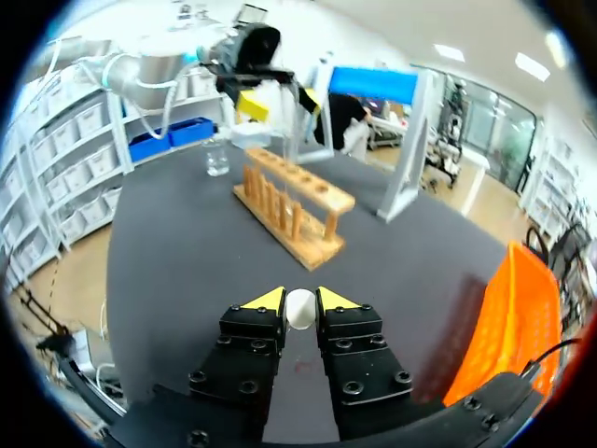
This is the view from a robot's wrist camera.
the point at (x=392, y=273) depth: 24.9 cm
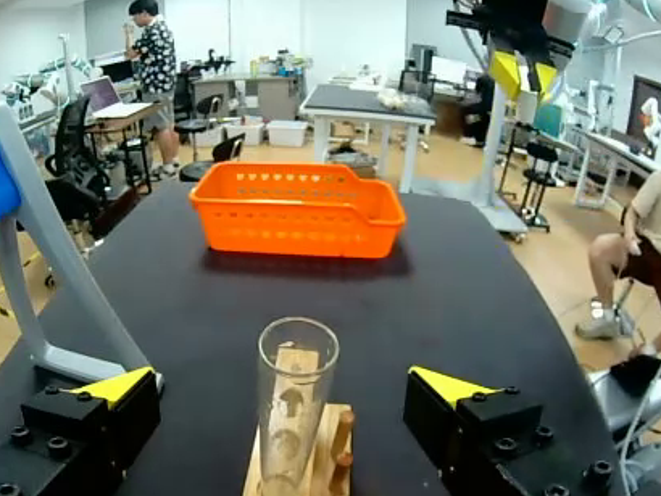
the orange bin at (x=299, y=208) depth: 42.9 cm
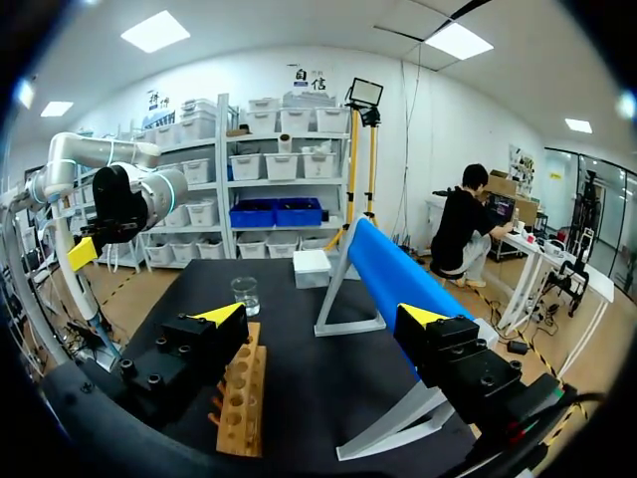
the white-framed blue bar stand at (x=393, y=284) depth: 20.4 cm
